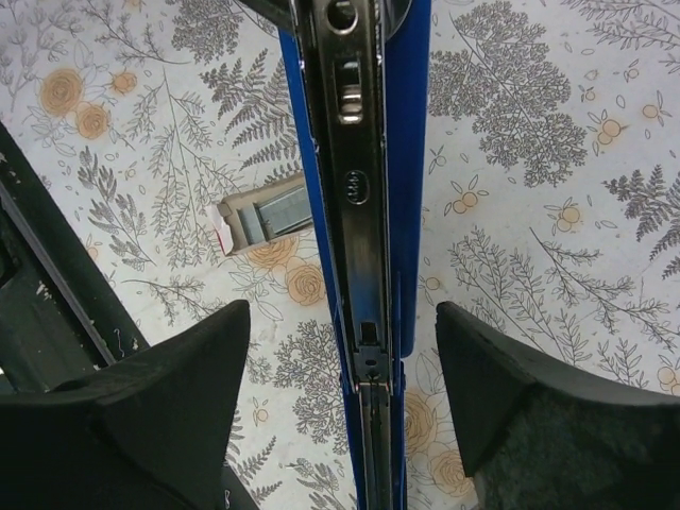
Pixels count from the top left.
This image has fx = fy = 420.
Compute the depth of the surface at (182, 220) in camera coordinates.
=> about 29.7 centimeters
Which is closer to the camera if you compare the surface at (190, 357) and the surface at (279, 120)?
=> the surface at (190, 357)
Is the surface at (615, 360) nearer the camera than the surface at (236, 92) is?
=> yes
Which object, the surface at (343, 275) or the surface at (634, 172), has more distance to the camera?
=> the surface at (634, 172)
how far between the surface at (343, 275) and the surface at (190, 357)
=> about 4.4 centimeters
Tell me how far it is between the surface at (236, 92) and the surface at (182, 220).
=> about 10.0 centimeters
